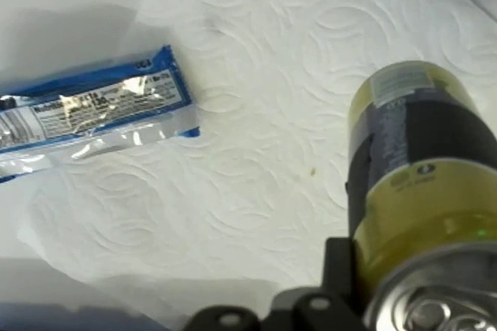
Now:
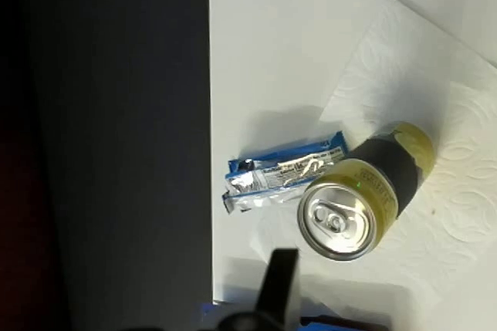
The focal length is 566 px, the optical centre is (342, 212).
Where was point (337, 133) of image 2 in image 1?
[163, 49]
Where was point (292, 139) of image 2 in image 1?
[84, 60]
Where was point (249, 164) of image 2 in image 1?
[7, 102]
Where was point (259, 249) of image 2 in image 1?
[34, 242]
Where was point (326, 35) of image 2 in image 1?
out of view
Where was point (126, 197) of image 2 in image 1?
out of view
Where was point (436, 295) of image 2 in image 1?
hidden
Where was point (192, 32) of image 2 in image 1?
out of view
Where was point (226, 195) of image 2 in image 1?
out of view
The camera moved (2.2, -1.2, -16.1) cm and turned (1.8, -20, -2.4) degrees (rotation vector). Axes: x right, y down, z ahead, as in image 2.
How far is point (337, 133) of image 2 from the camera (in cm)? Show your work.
Same point in image 1: (163, 49)
Lens distortion: small
Corrected for the turn = (163, 49) rotated by (-1.8, 20, 2.4) degrees = (373, 72)
Disparity in y = 72 − 133 = -61 px
Pixels from centre = 72 − 212 = -140 px
Depth = (focal length × move down − pixels from centre × move ahead) ÷ disparity = (566 × (-1.2) − (-140) × (-16.1)) ÷ (-61) = (-679.2 − 2254) ÷ (-61) = -2933.2 ÷ (-61) = 48.1 cm
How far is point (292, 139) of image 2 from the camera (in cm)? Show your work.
Same point in image 1: (84, 60)
Lens distortion: small
Corrected for the turn = (84, 60) rotated by (-1.8, 20, 2.4) degrees = (304, 85)
Disparity in y = 85 − 139 = -54 px
Pixels from centre = 85 − 212 = -127 px
Depth = (focal length × move down − pixels from centre × move ahead) ÷ disparity = (566 × (-1.2) − (-127) × (-16.1)) ÷ (-54) = (-679.2 − 2044.7) ÷ (-54) = -2723.9 ÷ (-54) = 50.4 cm
